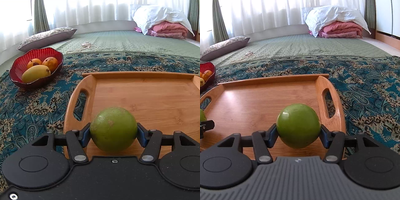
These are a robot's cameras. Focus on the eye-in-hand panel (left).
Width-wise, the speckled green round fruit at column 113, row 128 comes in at 53 millimetres.
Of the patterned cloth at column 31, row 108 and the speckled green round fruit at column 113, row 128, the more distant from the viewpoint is the patterned cloth.
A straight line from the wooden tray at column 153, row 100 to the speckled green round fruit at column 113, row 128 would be 157 millimetres long.
